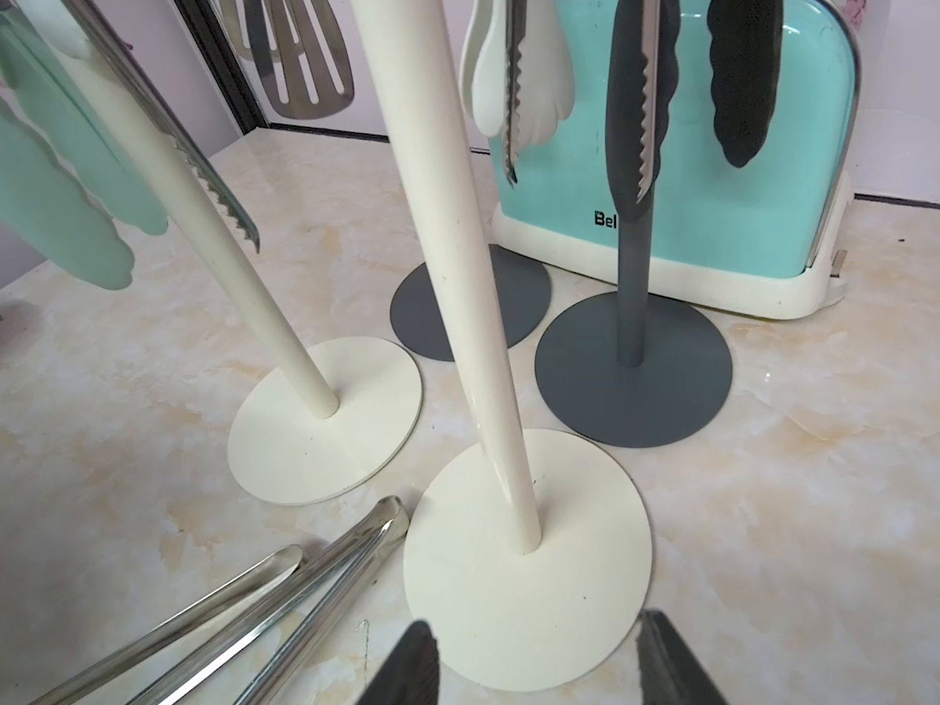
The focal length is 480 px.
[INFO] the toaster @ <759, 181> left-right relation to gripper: right
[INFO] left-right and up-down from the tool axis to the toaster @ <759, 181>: 13.2 centimetres to the right; 5.4 centimetres up
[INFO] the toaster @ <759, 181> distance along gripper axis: 24.5 centimetres
